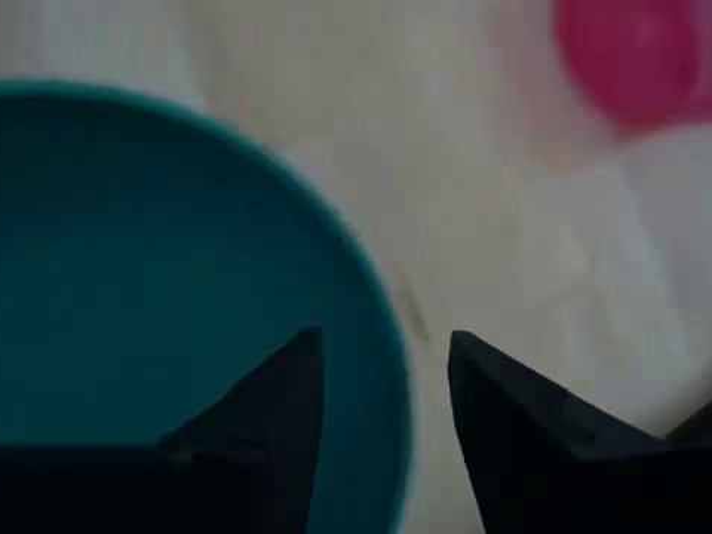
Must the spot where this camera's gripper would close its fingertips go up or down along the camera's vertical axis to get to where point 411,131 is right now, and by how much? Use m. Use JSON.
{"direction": "up", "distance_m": 0.076}

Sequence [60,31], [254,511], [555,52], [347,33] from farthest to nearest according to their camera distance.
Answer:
[555,52], [347,33], [60,31], [254,511]

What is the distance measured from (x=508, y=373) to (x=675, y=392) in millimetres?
218

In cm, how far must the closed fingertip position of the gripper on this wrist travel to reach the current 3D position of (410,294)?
9.3

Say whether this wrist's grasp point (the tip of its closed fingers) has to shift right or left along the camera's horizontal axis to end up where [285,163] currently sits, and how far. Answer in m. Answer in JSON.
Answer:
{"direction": "left", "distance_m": 0.033}

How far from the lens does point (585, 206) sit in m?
0.23

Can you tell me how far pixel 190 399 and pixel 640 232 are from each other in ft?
0.73

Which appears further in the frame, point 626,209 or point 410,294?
point 626,209

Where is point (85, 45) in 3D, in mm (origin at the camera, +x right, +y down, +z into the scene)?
(-93, -77, 162)

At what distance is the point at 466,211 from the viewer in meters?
0.21

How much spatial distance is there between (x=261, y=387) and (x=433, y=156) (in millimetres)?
154

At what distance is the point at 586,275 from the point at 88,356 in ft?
0.70

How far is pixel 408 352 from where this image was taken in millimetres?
199

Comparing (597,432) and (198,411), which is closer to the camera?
(597,432)

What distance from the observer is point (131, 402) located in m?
0.16

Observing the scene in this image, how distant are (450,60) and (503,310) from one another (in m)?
0.11

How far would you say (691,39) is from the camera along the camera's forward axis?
0.823ft

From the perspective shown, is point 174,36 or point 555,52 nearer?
point 174,36

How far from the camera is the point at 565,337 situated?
0.23 meters

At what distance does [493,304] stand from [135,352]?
0.478ft

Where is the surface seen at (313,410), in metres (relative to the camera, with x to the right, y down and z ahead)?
(-0.008, 0.026, 0.087)

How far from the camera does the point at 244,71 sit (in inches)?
7.08

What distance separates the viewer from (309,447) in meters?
0.08

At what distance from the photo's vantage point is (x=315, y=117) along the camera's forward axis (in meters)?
0.19

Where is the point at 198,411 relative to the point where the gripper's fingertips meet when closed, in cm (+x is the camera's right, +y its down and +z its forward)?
(-6.3, 3.3, 6.1)

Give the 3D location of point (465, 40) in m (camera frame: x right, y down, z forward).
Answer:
(0.048, -0.099, 0.213)

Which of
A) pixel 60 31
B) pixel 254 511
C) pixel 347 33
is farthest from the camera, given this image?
pixel 347 33
